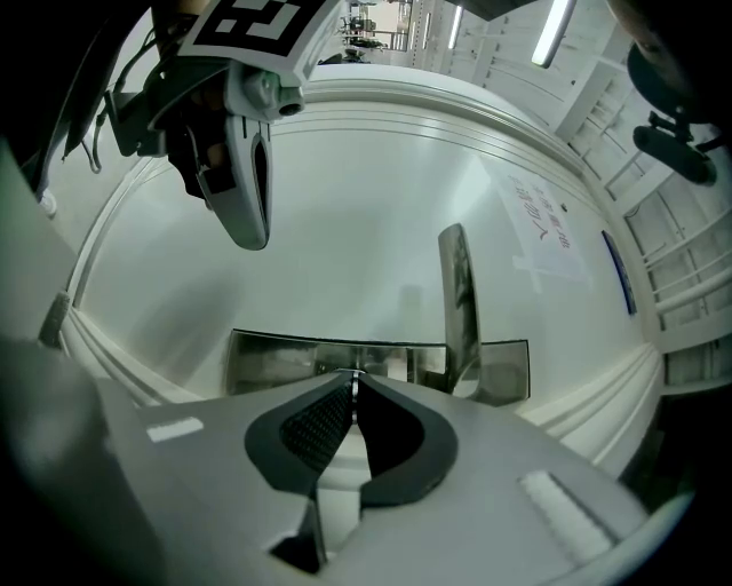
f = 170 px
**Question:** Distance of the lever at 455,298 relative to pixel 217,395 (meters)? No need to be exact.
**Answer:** ~0.25m

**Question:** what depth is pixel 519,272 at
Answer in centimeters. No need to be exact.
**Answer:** ~19cm

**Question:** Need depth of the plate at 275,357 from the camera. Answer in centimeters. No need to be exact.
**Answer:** ~15cm

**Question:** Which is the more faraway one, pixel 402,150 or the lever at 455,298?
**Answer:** pixel 402,150

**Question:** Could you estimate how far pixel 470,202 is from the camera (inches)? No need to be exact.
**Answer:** ~9in

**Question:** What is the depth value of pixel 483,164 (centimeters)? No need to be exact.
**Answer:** ~28cm

